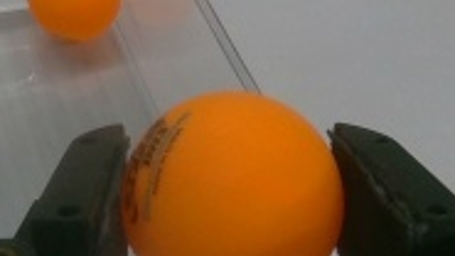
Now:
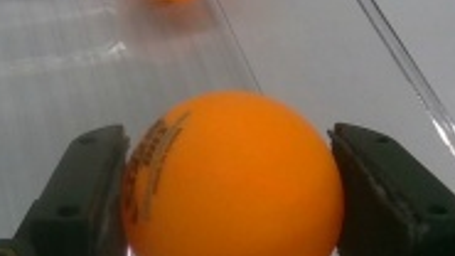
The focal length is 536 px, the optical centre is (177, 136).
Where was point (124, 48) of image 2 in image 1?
[35, 84]
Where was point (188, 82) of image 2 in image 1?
[95, 115]
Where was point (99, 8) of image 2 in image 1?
[9, 49]
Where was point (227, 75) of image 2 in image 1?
[132, 106]
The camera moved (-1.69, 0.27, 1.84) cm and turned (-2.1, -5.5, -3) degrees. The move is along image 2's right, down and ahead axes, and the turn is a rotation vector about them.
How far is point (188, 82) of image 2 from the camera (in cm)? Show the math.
Same point in image 1: (95, 115)
Lens distortion: small
With the camera's turn undone = (95, 115) rotated by (2.1, 5.5, 3) degrees = (149, 93)
Disparity in x = 149 - 188 = -39 px
Pixels from centre = 149 - 177 = -28 px
Depth = (focal length * move right - pixels from centre * move ahead) / disparity = (536 * (-1.69) - (-28) * 1.84) / (-39) = (-905.84 - (-51.52)) / (-39) = -854.32 / (-39) = 21.9 cm
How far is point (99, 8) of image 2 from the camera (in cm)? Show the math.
Same point in image 1: (9, 49)
Lens distortion: small
With the camera's turn undone = (9, 49) rotated by (2.1, 5.5, 3) degrees = (68, 24)
Disparity in x = 68 - 99 = -31 px
Pixels from centre = 68 - 177 = -109 px
Depth = (focal length * move right - pixels from centre * move ahead) / disparity = (536 * (-1.69) - (-109) * 1.84) / (-31) = (-905.84 - (-200.56)) / (-31) = -705.28 / (-31) = 22.8 cm
